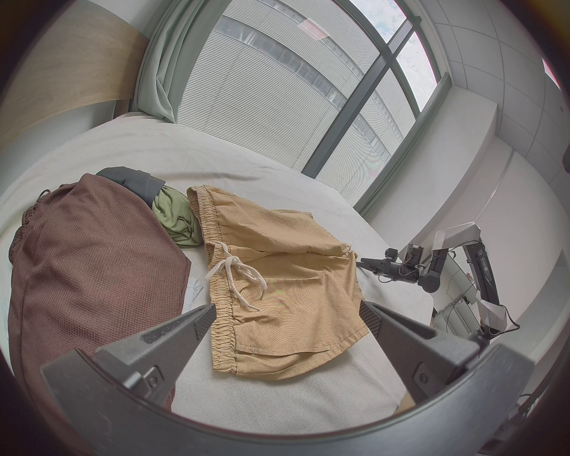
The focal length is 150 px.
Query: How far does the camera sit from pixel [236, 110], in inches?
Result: 35.1 in
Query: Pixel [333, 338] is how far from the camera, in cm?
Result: 23.0 cm
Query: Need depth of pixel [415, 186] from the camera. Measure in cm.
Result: 151.0 cm
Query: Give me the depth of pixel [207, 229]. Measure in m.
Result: 0.238 m
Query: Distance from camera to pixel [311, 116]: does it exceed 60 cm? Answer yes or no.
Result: Yes
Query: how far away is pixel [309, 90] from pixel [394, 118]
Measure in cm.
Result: 111.0 cm
